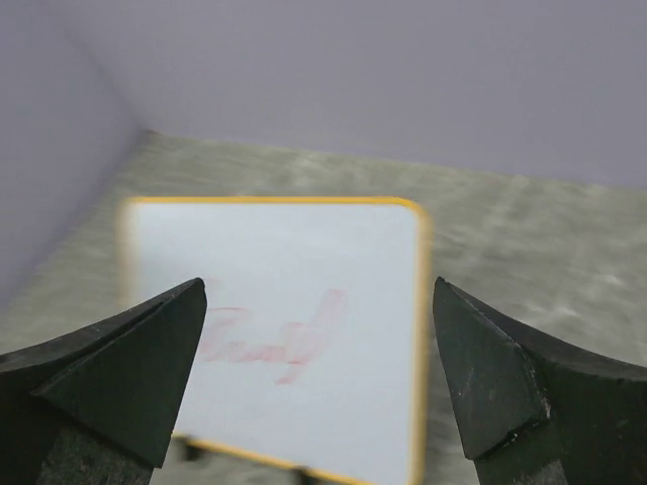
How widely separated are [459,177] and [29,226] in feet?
2.563

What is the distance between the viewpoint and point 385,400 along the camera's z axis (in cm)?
37.0

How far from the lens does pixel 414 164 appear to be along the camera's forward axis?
639 millimetres

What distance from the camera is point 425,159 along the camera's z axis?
628mm

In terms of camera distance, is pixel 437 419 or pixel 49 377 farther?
pixel 437 419

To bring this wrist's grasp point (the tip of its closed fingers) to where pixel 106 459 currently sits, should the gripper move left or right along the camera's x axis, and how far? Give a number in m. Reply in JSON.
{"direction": "left", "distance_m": 0.044}

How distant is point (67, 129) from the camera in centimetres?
77.2

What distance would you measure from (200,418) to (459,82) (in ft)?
1.669

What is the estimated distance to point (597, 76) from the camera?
420mm

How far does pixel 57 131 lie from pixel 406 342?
778 mm

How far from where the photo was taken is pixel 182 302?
127 millimetres

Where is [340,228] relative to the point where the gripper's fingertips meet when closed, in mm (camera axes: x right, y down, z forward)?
(13, -30, 229)

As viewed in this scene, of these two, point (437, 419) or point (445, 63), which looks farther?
point (445, 63)

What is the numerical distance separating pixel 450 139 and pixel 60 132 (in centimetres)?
72.6

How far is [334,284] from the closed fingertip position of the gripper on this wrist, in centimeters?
23.6

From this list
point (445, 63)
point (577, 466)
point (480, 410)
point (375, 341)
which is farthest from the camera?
point (445, 63)

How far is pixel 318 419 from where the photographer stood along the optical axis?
0.397 meters

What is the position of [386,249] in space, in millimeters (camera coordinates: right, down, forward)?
(50, 8, 363)

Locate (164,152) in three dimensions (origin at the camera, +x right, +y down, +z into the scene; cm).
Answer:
(-36.7, -19.4, 86.6)

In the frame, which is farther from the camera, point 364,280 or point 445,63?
point 445,63

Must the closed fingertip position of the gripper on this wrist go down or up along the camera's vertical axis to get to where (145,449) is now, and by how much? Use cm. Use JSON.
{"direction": "down", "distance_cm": 3.6}

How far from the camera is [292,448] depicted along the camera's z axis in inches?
16.11

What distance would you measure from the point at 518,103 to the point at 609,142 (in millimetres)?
119

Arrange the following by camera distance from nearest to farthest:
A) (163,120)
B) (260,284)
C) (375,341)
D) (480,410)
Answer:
1. (480,410)
2. (375,341)
3. (260,284)
4. (163,120)

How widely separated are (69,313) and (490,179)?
718 mm

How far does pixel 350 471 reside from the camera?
1.273 ft

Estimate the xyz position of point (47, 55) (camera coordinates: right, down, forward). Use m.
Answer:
(-0.522, -0.340, 0.720)
